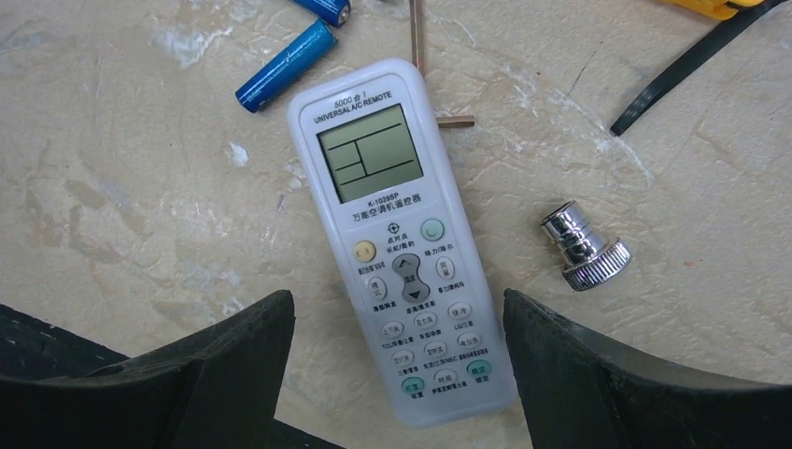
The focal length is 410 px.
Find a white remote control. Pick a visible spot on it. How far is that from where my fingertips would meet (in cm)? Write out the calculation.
Where the fingertips would meet: pixel (398, 302), depth ≈ 14.8 cm
White remote control: pixel (364, 128), depth ≈ 13.6 cm
Forward = object depth − fingertip depth = 13.6 − 14.8 = -1.2 cm
Right of the fingertips ≈ -1.1 cm
Down from the fingertips ≈ -6.0 cm
Total distance = √(forward² + right² + down²) = √((-1.2)² + (-1.1)² + (-6.0)²) = 6.2 cm
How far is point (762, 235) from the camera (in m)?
0.148
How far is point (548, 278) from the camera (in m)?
0.159
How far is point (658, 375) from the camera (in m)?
0.072
